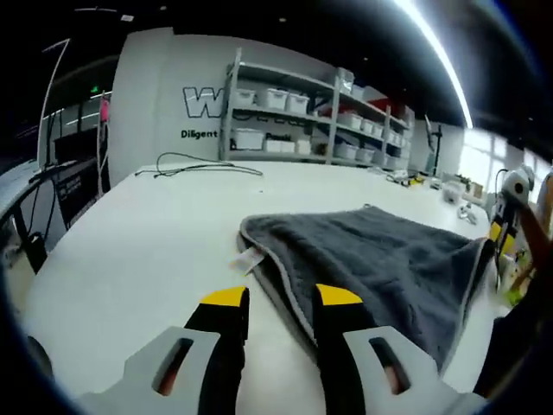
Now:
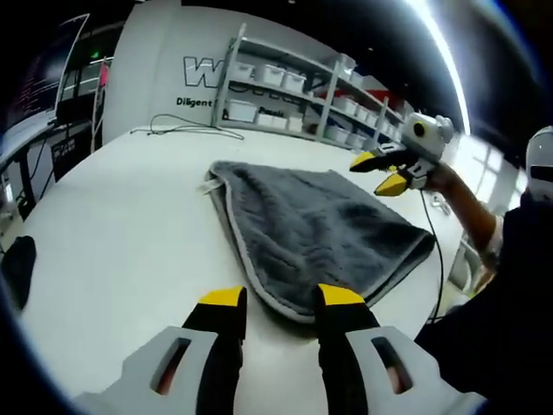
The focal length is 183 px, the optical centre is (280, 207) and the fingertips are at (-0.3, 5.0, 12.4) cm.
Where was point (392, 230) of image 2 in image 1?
[456, 264]
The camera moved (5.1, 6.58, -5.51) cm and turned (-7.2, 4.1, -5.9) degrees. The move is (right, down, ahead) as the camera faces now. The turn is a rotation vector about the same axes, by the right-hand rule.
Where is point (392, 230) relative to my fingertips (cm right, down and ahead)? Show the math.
Same point in image 1: (456, 264)
Lens distortion: too large to triangulate
Depth ≈ 26.5 cm
Right of the camera ≈ 18.9 cm
Down from the camera ≈ 3.9 cm
From the fingertips = (right, down, depth) - fingertips = (18.9, 3.9, 26.5) - (-0.3, 5.0, 12.4) = (19.2, -1.1, 14.1) cm
Between the fingers? no
